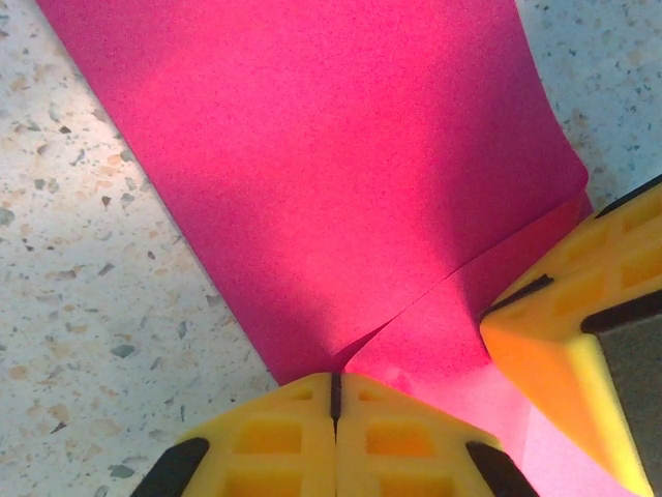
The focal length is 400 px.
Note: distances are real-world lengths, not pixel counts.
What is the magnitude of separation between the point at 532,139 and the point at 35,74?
4.42 inches

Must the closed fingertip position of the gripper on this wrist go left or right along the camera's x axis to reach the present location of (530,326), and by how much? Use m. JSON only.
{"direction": "right", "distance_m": 0.038}

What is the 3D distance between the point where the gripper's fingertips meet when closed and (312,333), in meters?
0.015

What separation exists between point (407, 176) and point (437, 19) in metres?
0.038

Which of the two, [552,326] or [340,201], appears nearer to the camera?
[552,326]

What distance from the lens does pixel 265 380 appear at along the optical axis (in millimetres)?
92

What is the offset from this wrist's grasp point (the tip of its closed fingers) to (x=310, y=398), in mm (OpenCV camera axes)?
(-5, -5, -15)

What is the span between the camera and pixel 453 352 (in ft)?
0.331

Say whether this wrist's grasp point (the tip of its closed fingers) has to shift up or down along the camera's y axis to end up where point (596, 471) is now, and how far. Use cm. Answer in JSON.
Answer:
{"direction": "down", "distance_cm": 3.0}

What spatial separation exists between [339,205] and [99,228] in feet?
0.167

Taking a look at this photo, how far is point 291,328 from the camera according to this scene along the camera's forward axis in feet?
0.303

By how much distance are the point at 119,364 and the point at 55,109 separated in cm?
5.4

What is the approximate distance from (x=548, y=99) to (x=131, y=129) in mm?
101

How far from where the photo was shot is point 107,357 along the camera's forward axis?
0.084 metres

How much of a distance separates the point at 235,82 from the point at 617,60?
0.331 ft

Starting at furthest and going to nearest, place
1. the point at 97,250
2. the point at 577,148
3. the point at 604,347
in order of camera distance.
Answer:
the point at 577,148
the point at 97,250
the point at 604,347

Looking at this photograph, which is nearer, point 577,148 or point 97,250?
point 97,250

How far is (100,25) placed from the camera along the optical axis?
0.261ft

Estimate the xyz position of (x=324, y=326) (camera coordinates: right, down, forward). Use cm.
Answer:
(-0.2, 1.8, 9.4)

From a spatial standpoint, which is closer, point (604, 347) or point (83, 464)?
point (604, 347)

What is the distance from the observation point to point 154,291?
8.5 cm

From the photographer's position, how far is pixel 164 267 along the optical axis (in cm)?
8.6

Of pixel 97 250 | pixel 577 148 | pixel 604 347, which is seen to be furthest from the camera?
pixel 577 148

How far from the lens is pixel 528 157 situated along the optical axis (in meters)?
0.103

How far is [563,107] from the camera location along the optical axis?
0.104 meters

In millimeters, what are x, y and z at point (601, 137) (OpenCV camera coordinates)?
(73, -30, 108)

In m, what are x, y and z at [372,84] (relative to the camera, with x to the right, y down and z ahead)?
(0.010, -0.038, 0.093)
